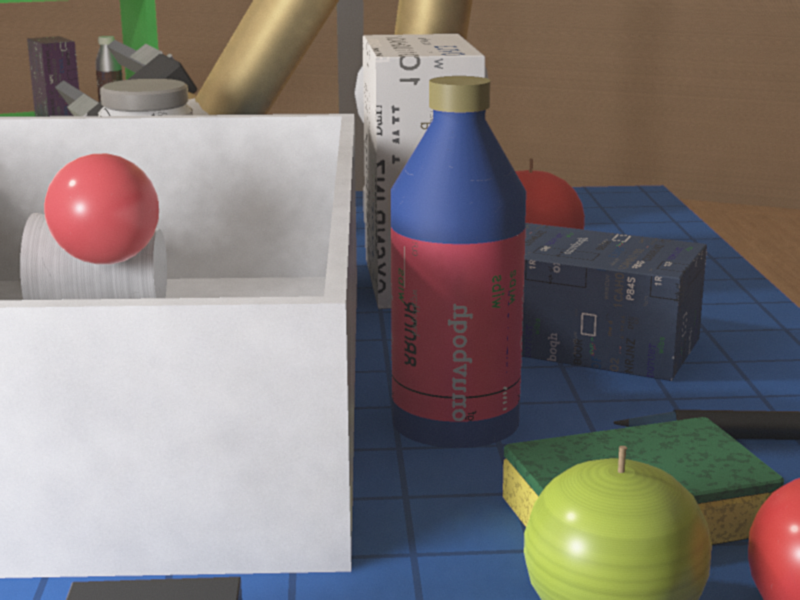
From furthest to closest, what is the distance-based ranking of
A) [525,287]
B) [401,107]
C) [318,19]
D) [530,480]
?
[318,19] → [401,107] → [525,287] → [530,480]

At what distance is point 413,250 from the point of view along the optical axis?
597 mm

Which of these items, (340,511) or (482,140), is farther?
(482,140)

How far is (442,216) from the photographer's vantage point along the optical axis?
0.584 metres

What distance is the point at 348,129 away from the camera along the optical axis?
0.799 metres

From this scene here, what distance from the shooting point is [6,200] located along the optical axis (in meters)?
0.855

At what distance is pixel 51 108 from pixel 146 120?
5.192ft

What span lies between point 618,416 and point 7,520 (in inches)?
12.72

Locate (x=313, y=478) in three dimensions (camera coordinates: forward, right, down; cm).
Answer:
(49.8, -3.5, 7.3)

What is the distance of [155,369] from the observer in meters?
0.480

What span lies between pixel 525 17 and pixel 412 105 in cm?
322.7

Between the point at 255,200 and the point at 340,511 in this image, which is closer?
the point at 340,511

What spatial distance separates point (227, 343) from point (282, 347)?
22 mm

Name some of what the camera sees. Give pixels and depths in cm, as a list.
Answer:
- bottle [457, 277]: 59.2 cm

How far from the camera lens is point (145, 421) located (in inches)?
19.19

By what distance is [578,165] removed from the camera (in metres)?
3.973

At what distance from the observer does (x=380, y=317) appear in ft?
2.650

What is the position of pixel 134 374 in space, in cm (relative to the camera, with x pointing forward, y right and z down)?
(48.1, -10.5, 2.9)
